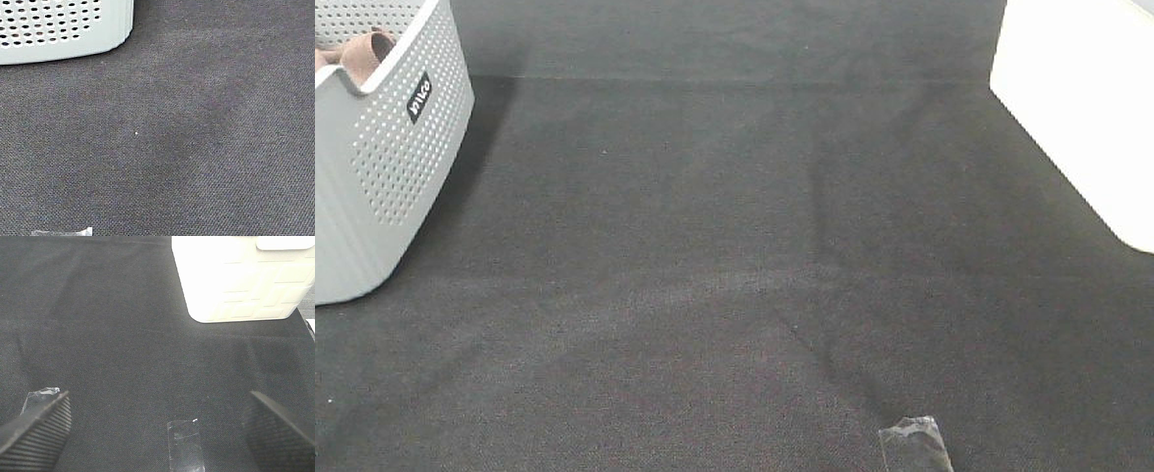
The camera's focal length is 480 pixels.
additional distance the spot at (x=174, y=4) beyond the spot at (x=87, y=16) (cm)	9.4
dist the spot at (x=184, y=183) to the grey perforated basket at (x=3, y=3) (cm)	19.6
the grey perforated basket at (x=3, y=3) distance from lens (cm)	36.6
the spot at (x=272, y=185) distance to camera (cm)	37.9
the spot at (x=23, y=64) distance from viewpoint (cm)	43.9
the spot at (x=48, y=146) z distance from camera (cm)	39.3
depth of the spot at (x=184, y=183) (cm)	37.8
